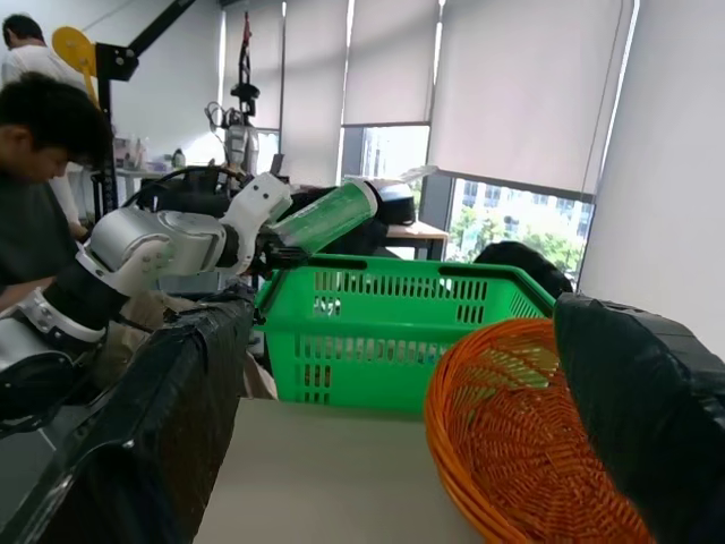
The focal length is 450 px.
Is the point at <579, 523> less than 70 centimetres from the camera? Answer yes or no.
yes
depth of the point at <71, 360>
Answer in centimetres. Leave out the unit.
35.6
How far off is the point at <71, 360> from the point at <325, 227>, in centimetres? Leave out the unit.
28.8
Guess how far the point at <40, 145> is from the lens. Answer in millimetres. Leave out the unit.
954
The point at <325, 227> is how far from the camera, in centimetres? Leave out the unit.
53.2
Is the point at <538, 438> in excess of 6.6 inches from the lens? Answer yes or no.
yes
